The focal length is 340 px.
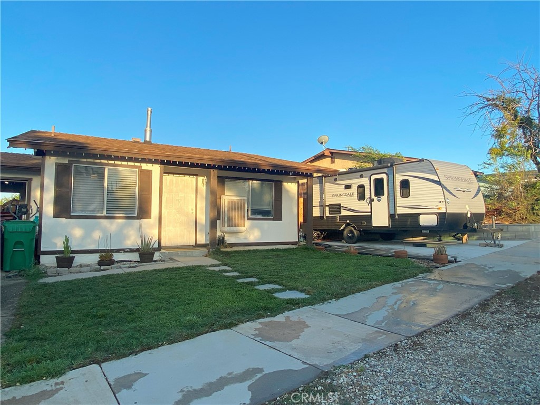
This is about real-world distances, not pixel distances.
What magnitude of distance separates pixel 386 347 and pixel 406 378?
642mm

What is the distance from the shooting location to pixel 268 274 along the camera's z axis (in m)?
6.96

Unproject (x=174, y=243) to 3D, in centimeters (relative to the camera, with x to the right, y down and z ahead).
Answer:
(-289, 126, 1020)

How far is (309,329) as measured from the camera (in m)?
3.96

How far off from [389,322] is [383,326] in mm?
198

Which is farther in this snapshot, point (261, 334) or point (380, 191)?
point (380, 191)

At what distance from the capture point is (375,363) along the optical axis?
312 cm

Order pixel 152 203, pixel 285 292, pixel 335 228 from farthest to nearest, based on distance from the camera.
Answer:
pixel 335 228
pixel 152 203
pixel 285 292

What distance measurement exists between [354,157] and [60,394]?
22.3 metres

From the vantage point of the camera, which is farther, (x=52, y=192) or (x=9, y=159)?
(x=9, y=159)

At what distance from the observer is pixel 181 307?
4.56 m

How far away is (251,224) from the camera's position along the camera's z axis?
11234mm

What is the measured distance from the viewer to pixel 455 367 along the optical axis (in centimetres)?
309

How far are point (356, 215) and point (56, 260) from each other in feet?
34.0

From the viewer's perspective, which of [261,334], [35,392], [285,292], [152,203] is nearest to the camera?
[35,392]

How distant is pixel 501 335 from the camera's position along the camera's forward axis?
3904mm

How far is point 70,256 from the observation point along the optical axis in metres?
7.75

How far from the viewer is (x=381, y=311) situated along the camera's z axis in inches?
185

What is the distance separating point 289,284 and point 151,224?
4856 mm

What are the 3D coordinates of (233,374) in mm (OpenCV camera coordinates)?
(-312, 1467, 2861)

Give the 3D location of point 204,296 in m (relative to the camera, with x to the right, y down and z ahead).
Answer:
(-1.00, 1.44, 5.14)

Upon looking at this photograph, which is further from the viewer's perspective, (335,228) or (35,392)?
(335,228)

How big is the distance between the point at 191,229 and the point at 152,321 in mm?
6548
